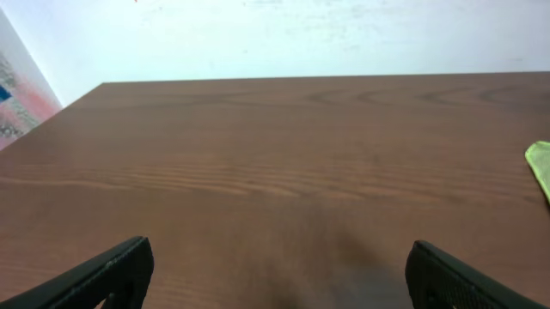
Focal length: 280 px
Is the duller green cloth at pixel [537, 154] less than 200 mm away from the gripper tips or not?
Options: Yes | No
No

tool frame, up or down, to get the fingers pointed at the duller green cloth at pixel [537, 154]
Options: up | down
down

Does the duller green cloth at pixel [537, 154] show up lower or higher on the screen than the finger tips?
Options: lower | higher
higher

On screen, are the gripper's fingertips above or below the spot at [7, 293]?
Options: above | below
above

